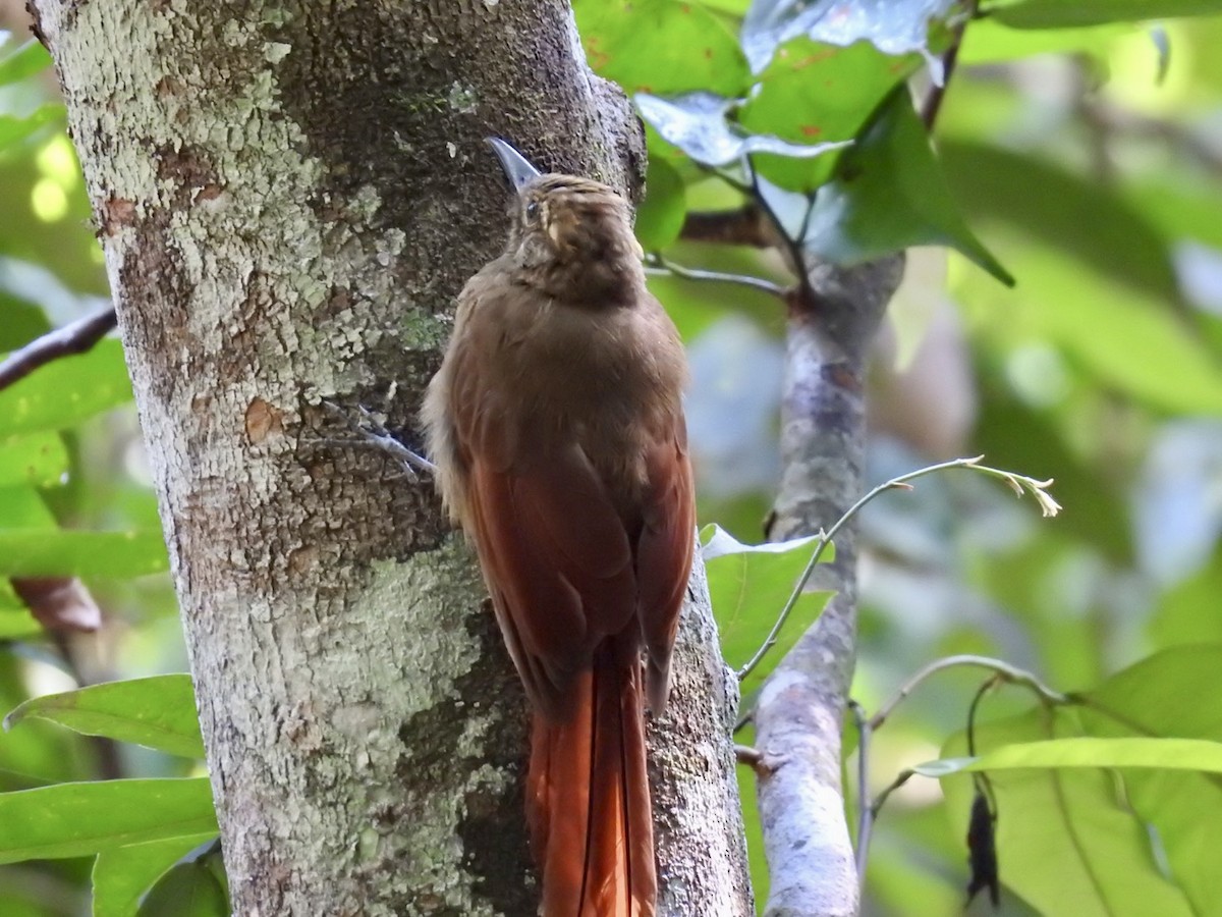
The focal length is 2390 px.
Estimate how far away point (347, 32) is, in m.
0.49
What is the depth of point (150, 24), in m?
0.48
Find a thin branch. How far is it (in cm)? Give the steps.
Position in the image: (863, 501)
Edges: (738, 670), (1051, 479)
Size in the image = √((1051 - 738)² + (670 - 479)²) = 367 px
True size ≈ 8.0 cm
Depth = focal length · true size / size in the image = 2390 · 8.0 / 367 = 52.1 cm
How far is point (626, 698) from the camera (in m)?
0.47
